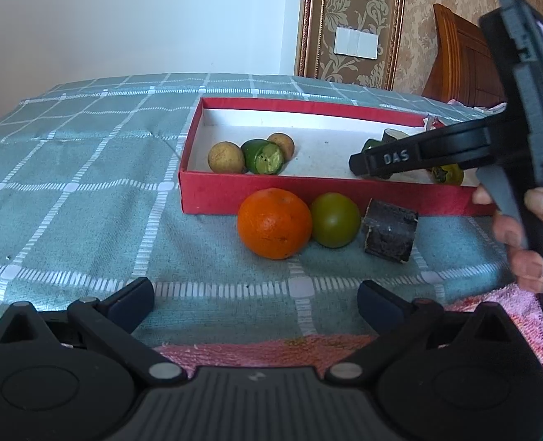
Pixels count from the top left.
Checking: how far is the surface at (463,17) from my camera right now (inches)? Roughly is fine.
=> Roughly 38 inches.
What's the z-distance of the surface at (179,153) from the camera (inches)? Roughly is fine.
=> Roughly 11 inches.
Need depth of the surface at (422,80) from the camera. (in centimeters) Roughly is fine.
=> Roughly 108 centimeters.
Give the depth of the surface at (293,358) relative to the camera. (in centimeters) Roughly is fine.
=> Roughly 12 centimeters.
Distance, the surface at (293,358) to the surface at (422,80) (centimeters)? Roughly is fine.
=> Roughly 131 centimeters.
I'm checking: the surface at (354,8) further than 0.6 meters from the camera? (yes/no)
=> Yes.
